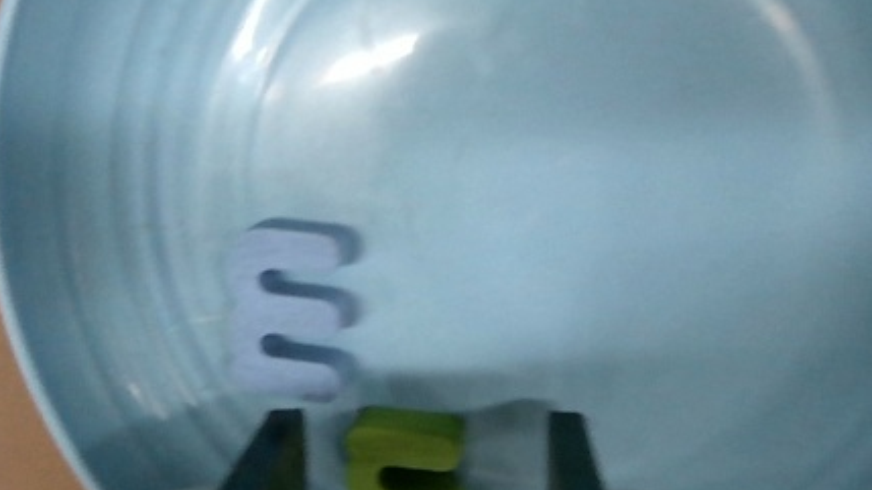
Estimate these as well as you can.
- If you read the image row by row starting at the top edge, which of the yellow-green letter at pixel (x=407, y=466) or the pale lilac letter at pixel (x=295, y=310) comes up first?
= the pale lilac letter
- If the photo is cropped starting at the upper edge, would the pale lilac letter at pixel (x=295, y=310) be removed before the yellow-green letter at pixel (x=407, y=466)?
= yes
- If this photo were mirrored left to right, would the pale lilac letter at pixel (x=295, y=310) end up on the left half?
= no
